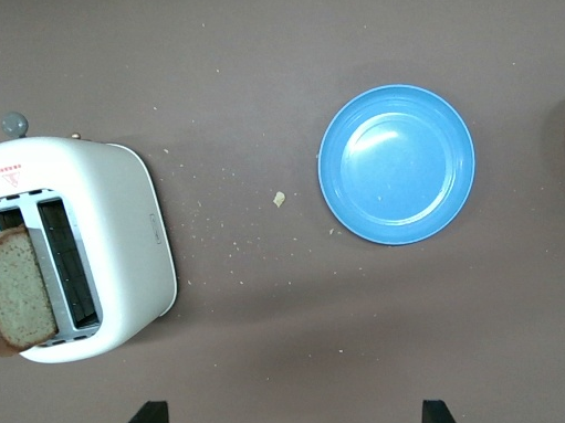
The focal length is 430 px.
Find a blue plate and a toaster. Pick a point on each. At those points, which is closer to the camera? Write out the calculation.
Blue plate: at (398, 155), depth ≈ 55.2 cm
Toaster: at (81, 193), depth ≈ 40.1 cm
Compare the depths: 40.1 < 55.2
Answer: toaster
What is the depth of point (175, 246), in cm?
57.1
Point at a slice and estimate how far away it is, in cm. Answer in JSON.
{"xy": [9, 312], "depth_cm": 36.7}
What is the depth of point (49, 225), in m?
0.413
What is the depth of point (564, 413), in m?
0.616
